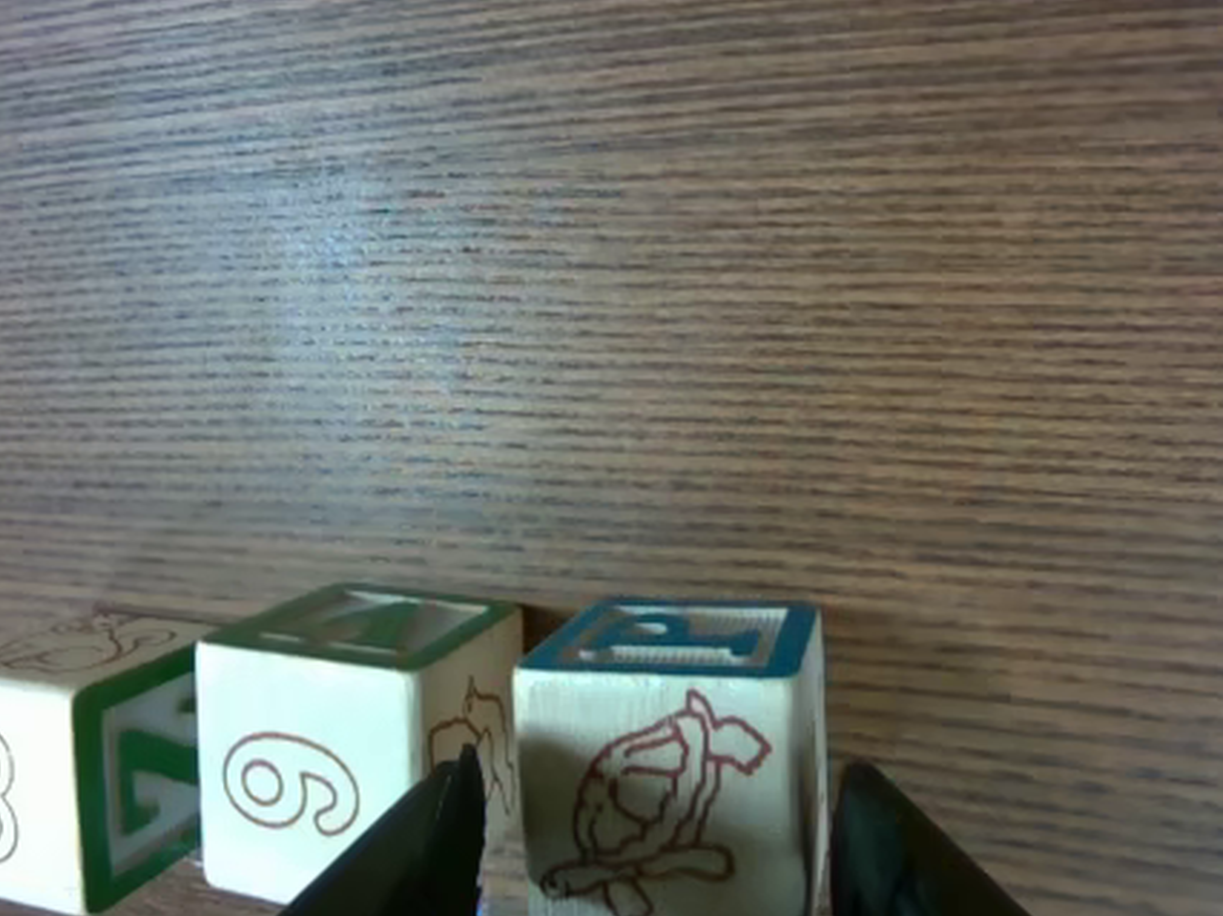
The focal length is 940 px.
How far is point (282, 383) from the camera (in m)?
0.13
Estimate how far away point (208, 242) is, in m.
0.14
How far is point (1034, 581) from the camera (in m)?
0.11
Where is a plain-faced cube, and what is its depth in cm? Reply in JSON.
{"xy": [44, 716], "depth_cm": 11.2}
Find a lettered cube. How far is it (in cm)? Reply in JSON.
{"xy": [357, 681], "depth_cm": 10.0}
